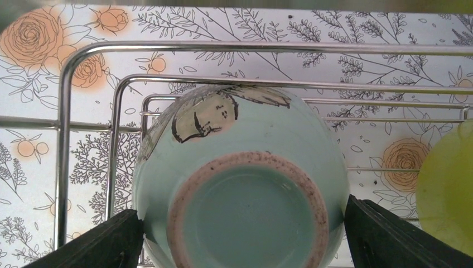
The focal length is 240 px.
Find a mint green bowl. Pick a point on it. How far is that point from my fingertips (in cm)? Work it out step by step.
Where the fingertips would meet: at (242, 221), depth ~ 9.5 cm
Mint green bowl: at (240, 185), depth ~ 8.3 cm
Forward = object depth - fingertip depth = 8.3 - 9.5 = -1.2 cm
Right of the fingertips ~ -0.1 cm
Down from the fingertips ~ -1.7 cm
Total distance = sqrt(forward**2 + right**2 + down**2) = sqrt((-1.2)**2 + (-0.1)**2 + (-1.7)**2) = 2.1 cm
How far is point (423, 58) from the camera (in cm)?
17.2
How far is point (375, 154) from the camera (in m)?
0.17
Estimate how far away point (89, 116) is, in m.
0.17
